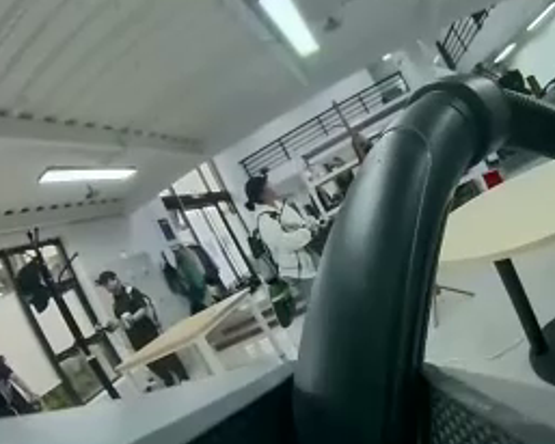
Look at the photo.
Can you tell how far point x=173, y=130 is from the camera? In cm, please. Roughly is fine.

roughly 412 cm

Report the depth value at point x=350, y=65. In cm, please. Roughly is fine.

roughly 423 cm

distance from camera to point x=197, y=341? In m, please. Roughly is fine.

roughly 2.39 m

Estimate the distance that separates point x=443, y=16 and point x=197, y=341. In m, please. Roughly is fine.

roughly 4.97 m

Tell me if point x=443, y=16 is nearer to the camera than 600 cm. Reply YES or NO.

YES

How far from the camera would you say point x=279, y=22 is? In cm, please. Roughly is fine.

roughly 232 cm

